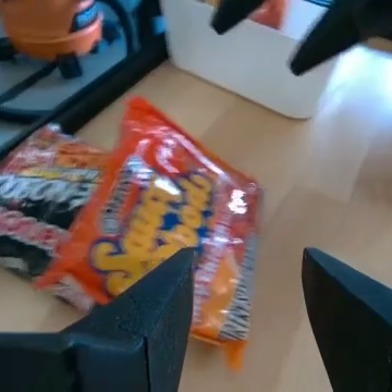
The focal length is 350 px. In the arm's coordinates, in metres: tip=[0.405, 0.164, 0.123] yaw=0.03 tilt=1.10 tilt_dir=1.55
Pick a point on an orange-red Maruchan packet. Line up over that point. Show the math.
Orange-red Maruchan packet: pixel (157, 235)
Spot straight below the gripper: (214, 380)
Error right in the image ~ -0.035 m
Error up in the image ~ 0.052 m
Image right, in the arm's axes = (cos(yaw), sin(yaw)) = (cos(0.03), sin(0.03)) = (1.000, 0.030)
Image up, in the arm's axes = (-sin(yaw), cos(yaw)) = (-0.030, 1.000)
Move = error right * image right + error up * image up = -0.035 * (1.000, 0.030) + 0.052 * (-0.030, 1.000) = (-0.037, 0.051) m
New position = tip + move = (0.405, 0.164) + (-0.037, 0.051) = (0.368, 0.215) m
Distance to move = sqrt((-0.037)**2 + 0.051**2) = 0.063 m
Already lined up (within 0.02 m)? 0.063 >= 0.02, so no
